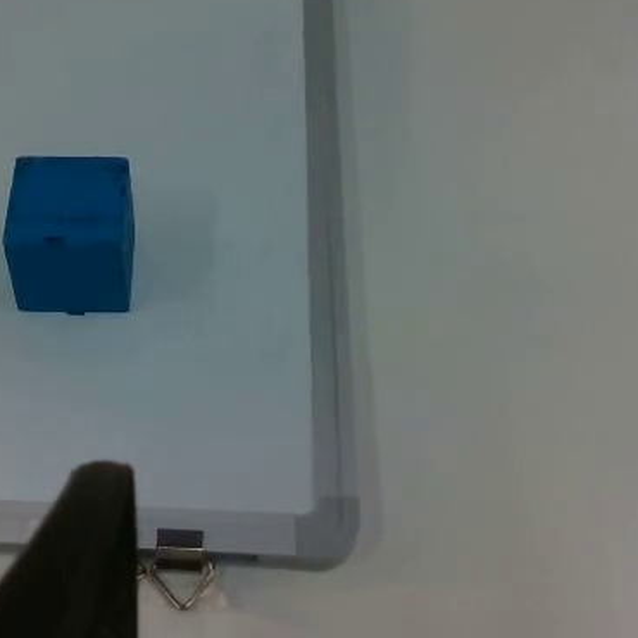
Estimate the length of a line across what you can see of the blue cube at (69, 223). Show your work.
Real size ~ 6.8 cm
Opposite edges: (68, 312), (71, 157)
Size in pixels = sqrt((71 - 68)**2 + (312 - 157)**2) = 155 px
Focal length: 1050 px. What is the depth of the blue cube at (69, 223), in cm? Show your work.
Depth = focal length * real size / size in pixels = 1050 * 6.8 / 155 = 46.1 cm
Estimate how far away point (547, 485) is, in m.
0.41
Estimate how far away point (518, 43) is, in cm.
57.9
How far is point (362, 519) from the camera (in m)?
0.40
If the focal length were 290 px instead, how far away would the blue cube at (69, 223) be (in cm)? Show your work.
Depth = focal length * real size / size in pixels = 290 * 6.8 / 155 = 12.7 cm
